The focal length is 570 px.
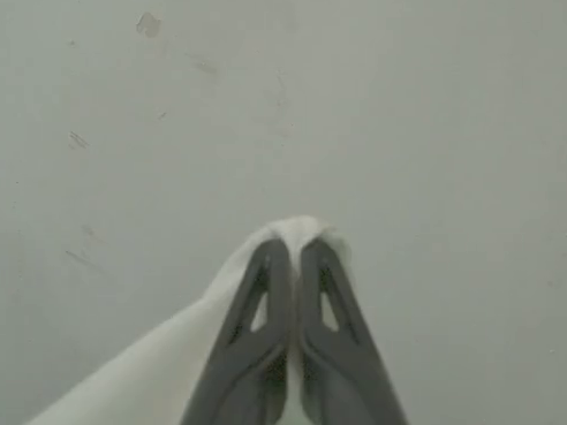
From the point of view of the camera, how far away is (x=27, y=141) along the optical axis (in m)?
0.415

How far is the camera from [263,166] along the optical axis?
1.318 feet

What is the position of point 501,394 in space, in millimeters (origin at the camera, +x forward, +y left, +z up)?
(433, -164, -137)

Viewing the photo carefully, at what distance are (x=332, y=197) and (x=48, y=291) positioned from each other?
0.231m

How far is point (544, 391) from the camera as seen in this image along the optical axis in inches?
16.85

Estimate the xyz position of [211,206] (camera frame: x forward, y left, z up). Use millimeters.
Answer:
(414, 52, 4)

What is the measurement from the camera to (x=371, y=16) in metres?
0.368

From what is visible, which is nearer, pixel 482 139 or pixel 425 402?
pixel 482 139

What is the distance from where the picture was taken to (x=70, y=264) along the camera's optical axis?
43.9 centimetres

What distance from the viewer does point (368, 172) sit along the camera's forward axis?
0.395 metres

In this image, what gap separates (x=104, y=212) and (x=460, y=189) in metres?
0.255

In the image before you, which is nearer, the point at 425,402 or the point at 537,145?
the point at 537,145

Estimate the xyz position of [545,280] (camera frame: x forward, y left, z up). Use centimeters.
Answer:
(40.2, -18.4, -4.8)

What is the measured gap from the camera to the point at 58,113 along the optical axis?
40.8cm

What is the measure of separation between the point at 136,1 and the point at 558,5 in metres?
0.276

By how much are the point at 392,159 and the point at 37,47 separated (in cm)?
25.9

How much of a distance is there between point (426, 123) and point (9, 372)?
1.258 ft

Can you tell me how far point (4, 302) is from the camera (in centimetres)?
45.5

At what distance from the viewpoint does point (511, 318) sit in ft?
1.356

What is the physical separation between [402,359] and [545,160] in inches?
6.99
